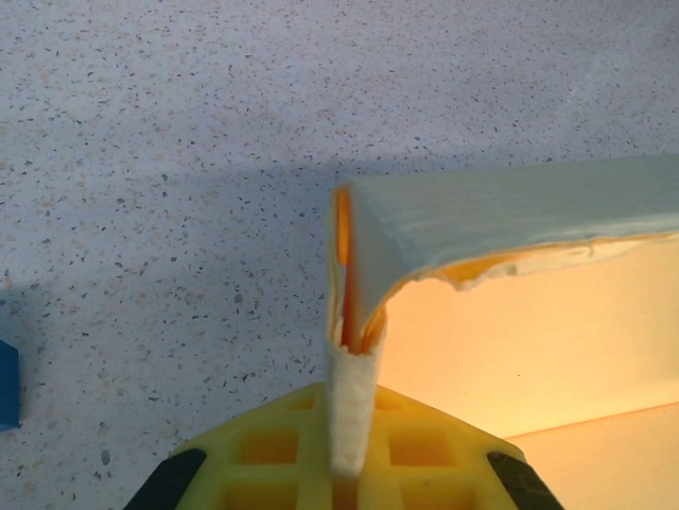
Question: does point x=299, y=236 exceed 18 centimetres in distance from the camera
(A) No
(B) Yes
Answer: (B) Yes

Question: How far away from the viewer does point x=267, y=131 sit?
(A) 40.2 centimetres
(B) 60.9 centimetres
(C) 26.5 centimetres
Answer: (C) 26.5 centimetres

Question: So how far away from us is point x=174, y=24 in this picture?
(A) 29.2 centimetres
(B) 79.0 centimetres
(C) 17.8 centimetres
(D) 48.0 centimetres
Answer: (A) 29.2 centimetres

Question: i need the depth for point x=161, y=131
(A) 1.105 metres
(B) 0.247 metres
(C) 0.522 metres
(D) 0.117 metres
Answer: (B) 0.247 metres

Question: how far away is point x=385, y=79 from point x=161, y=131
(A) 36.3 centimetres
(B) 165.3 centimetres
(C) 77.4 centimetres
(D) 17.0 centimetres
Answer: (D) 17.0 centimetres

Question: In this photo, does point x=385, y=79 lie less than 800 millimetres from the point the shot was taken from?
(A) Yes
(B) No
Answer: (A) Yes

